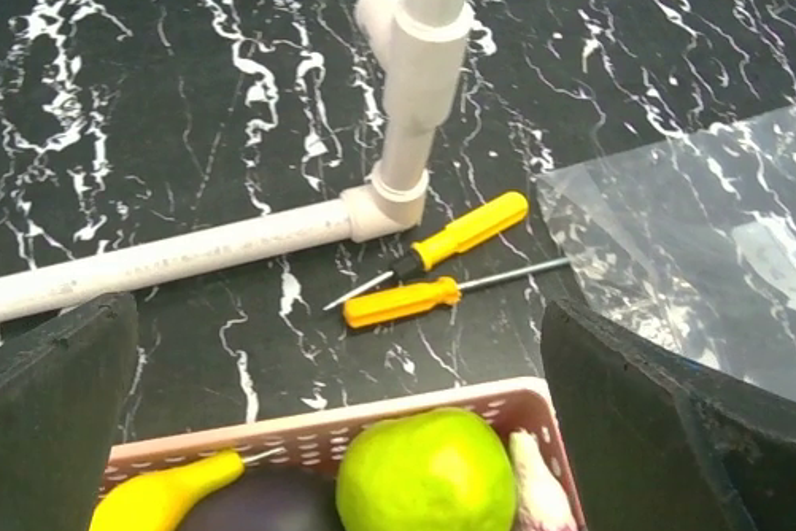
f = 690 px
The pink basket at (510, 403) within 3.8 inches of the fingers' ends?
Nope
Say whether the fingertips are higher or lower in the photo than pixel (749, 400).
Higher
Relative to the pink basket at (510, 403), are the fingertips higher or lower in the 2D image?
Higher
